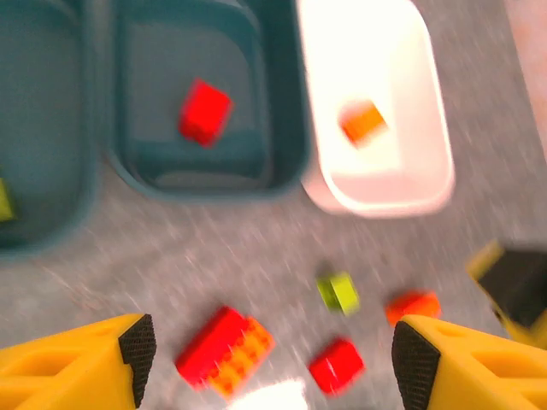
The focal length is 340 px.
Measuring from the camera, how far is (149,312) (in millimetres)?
282

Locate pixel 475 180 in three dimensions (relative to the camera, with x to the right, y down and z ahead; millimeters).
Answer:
(285, -35, 460)

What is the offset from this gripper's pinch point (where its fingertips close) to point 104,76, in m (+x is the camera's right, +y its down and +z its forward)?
(-0.117, -0.126, 0.141)

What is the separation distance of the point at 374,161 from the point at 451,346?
34.5 cm

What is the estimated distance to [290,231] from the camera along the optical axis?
1.123ft

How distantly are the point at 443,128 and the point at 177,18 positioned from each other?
298 millimetres

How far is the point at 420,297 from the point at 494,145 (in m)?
0.282

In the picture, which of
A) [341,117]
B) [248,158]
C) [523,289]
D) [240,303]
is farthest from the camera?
[341,117]

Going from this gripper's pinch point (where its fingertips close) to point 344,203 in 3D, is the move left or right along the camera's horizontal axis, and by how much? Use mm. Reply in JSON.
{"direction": "right", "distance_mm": 64}

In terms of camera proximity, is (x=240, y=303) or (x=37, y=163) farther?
(x=240, y=303)

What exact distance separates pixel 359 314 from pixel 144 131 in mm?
283

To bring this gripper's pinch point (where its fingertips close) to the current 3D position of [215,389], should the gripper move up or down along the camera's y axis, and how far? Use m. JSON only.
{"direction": "down", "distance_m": 0.120}

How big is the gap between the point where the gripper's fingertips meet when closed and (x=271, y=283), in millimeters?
236

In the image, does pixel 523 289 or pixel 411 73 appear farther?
pixel 411 73

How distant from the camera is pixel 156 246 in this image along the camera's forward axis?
292 millimetres

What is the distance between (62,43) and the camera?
11.29 inches

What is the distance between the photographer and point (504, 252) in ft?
0.849

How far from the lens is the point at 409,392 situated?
84 millimetres

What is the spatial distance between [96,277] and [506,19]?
70.9 cm

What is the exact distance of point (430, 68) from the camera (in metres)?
0.369

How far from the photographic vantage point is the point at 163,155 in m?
0.304

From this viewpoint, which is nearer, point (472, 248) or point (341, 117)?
point (341, 117)

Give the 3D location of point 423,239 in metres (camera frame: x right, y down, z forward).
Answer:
(0.188, 0.041, 0.407)

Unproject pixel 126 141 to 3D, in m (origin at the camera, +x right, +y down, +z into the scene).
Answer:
(-0.123, -0.056, 0.289)

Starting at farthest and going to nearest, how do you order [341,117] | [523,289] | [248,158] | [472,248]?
[472,248]
[341,117]
[248,158]
[523,289]

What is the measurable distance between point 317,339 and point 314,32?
1.111 feet

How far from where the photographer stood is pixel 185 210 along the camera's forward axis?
0.306 meters
